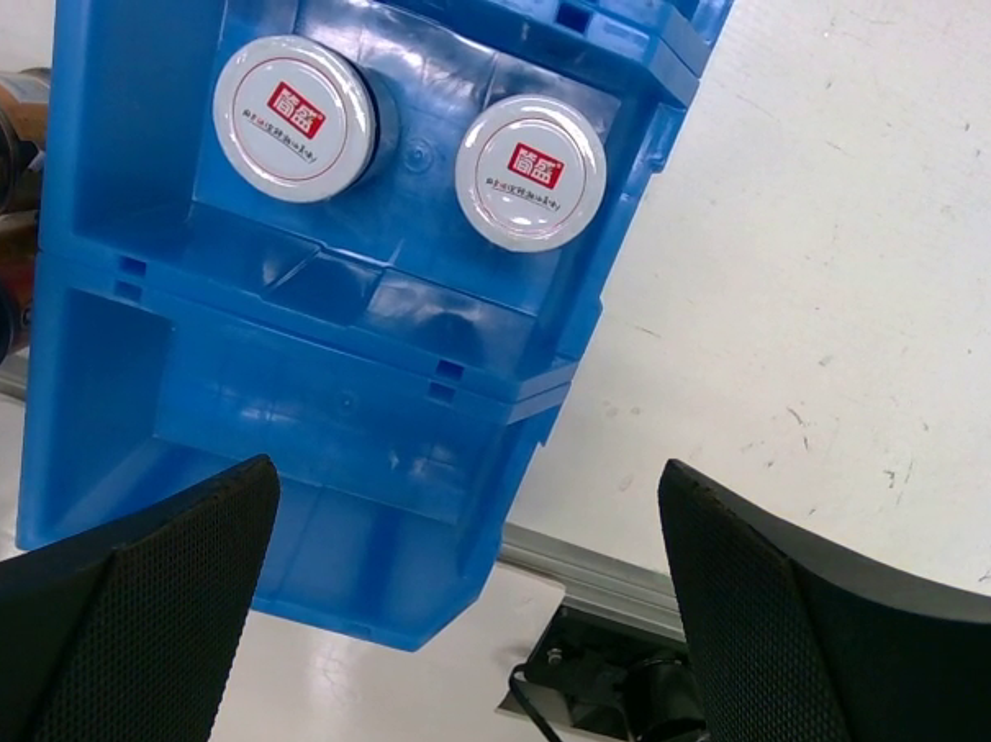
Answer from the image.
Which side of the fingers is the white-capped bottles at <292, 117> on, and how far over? Approximately 7.3 centimetres to the left.
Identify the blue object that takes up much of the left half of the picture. It is a set of blue plastic storage bins.
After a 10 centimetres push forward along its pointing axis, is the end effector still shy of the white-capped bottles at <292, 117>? yes
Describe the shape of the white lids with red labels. The lids are round.
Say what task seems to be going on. Picking or sorting jars in bins
